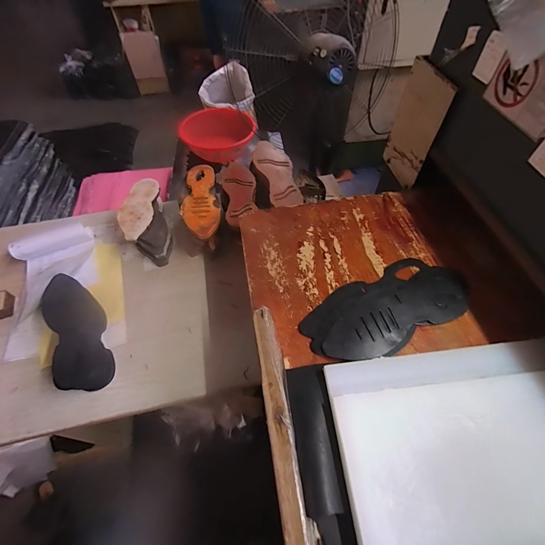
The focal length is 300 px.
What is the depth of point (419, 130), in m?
0.73
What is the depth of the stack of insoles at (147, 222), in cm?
87.8
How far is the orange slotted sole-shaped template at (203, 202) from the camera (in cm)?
83.0
